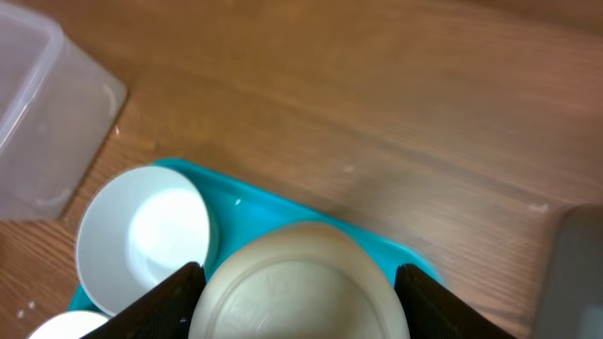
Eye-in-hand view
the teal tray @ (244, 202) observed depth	28.6 centimetres
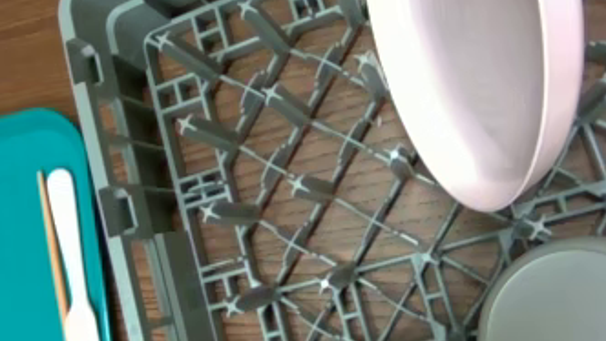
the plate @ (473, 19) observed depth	28.9 centimetres
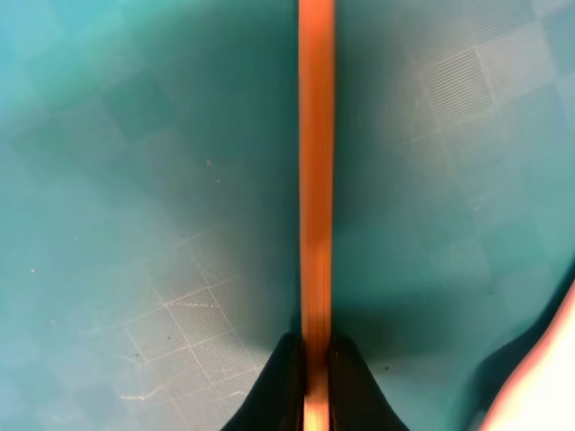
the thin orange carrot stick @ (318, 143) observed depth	8.3 centimetres
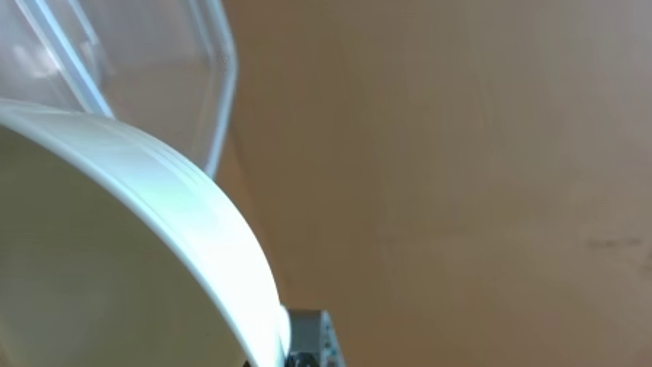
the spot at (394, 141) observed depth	67.6 centimetres
